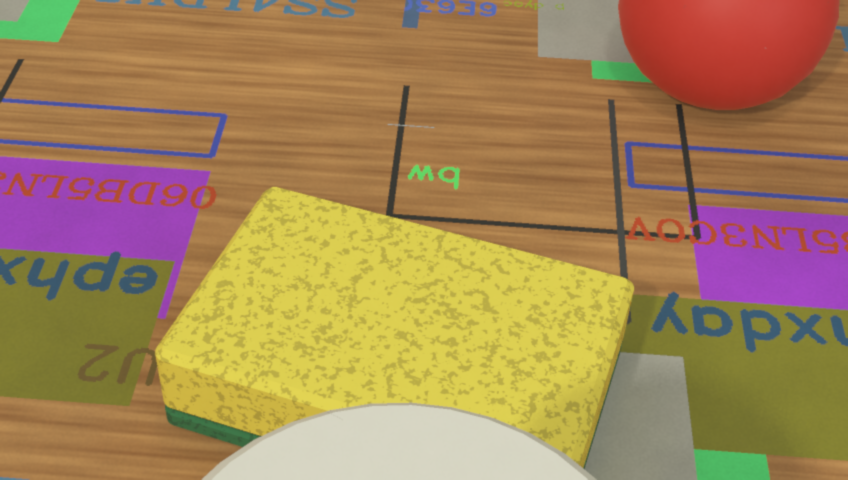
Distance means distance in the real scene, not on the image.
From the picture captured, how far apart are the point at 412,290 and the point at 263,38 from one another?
161 millimetres

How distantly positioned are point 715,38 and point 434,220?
0.332 feet

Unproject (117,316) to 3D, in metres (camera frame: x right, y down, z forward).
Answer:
(-0.083, 0.021, 0.329)

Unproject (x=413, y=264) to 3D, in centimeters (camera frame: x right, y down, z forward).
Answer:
(-0.3, 0.6, 30.8)

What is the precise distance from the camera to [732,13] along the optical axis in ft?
1.187

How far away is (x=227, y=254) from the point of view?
1.012ft

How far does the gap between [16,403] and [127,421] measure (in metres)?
0.029

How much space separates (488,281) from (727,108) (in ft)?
0.432

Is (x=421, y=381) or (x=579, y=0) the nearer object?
(x=421, y=381)

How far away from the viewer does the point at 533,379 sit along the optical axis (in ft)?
0.923

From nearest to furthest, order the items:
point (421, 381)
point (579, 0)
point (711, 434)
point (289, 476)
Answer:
1. point (289, 476)
2. point (421, 381)
3. point (711, 434)
4. point (579, 0)

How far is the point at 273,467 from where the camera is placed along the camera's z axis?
0.443 ft

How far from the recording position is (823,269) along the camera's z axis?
1.153ft

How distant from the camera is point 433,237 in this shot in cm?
31.6

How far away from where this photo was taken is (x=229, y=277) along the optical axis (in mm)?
302

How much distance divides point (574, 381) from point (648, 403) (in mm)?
40

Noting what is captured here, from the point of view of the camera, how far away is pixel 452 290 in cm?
30.2

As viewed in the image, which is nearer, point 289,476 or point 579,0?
point 289,476

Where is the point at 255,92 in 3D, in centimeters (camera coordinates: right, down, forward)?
(-5.6, -4.9, 40.5)

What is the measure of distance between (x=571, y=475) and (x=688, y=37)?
25.7cm

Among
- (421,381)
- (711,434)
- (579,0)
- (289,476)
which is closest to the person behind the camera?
(289,476)

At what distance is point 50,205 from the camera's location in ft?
1.182
